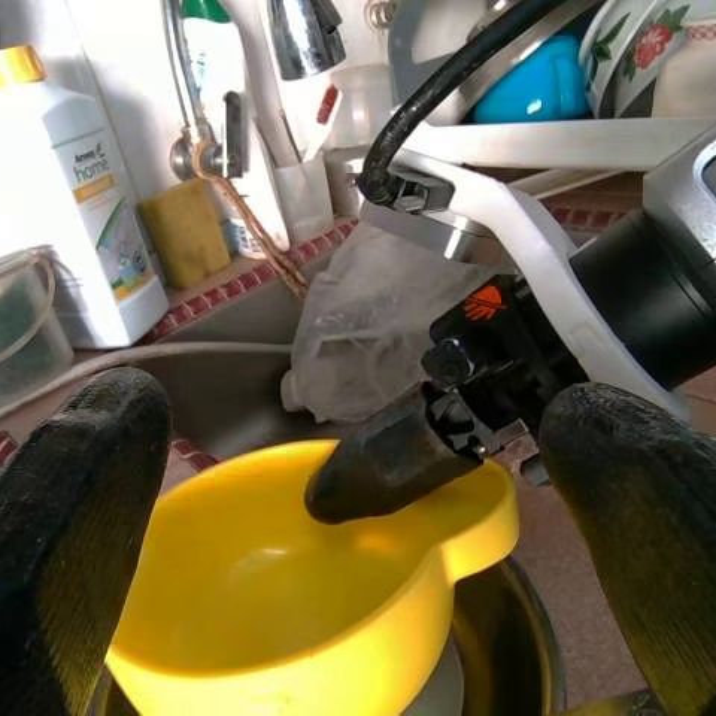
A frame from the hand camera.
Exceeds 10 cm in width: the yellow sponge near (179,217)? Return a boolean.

False

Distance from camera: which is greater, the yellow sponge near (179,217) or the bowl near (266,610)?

yellow sponge

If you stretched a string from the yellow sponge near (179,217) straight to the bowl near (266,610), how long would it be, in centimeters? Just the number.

44.0

